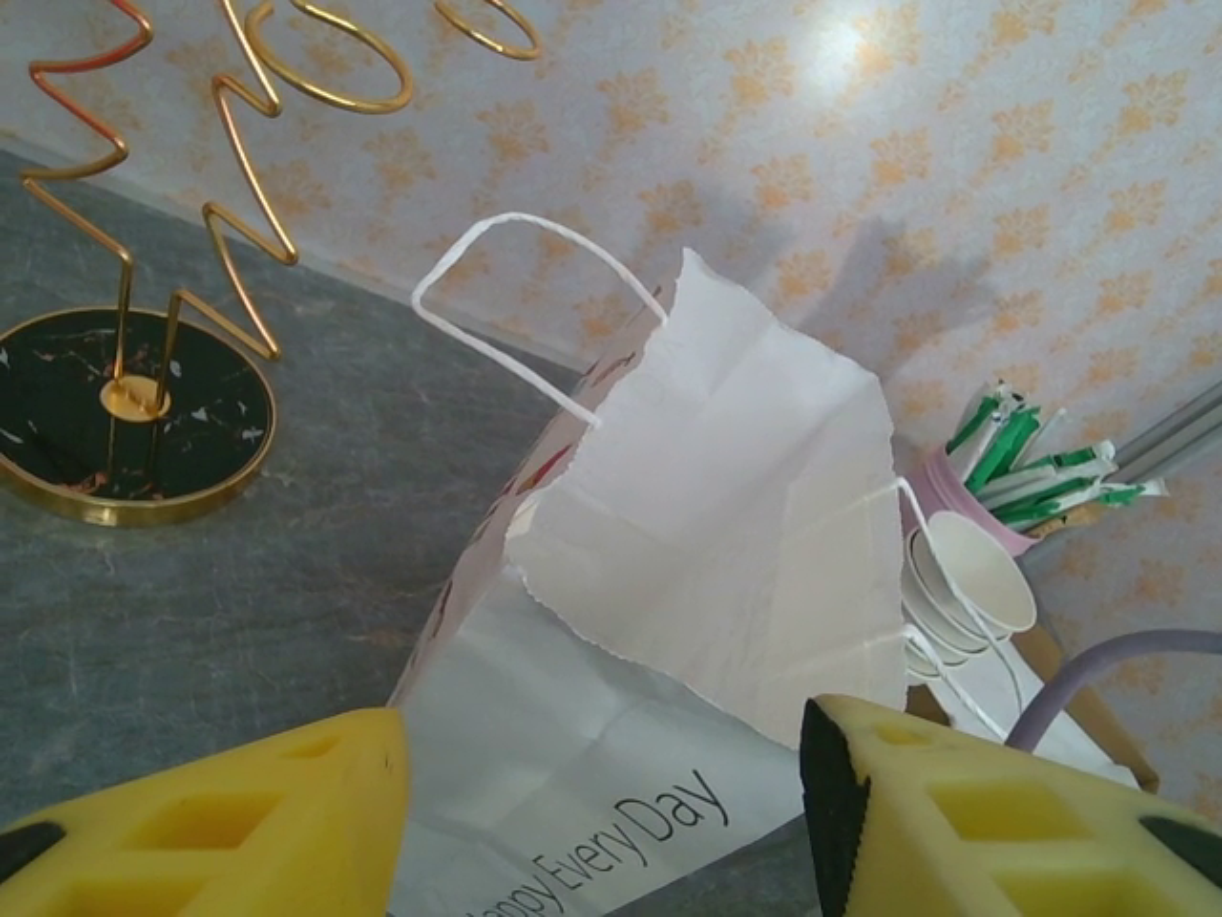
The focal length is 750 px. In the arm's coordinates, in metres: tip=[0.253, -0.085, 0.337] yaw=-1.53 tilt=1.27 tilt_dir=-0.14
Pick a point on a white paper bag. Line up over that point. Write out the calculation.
White paper bag: pixel (575, 692)
Where the gripper would land: below the image
Gap right in the image ≈ 0.039 m
Gap up in the image ≈ 0.057 m
Image right, in the arm's axes = (cos(yaw), sin(yaw)) = (cos(-1.53), sin(-1.53)) = (0.041, -0.999)
Image up, in the arm's axes = (-sin(yaw), cos(yaw)) = (0.999, 0.041)
Move = gap right · image right + gap up · image up = 0.039 · (0.041, -0.999) + 0.057 · (0.999, 0.041) = (0.059, -0.037) m
New position = tip + move = (0.253, -0.085) + (0.059, -0.037) = (0.312, -0.122) m
Length of the move = √(0.059² + (-0.037)²) = 0.070 m
Lined up before the move (within 0.02 m)? 0.070 ≥ 0.02, so no
